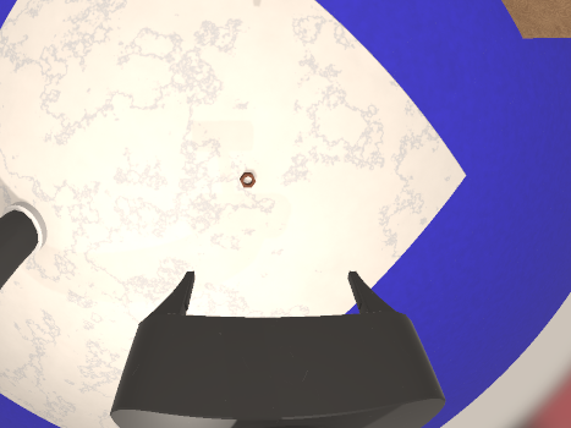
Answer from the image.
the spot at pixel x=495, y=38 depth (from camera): 123.2 cm
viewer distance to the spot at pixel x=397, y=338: 10.4 cm
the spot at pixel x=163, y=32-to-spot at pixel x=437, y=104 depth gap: 99.6 cm
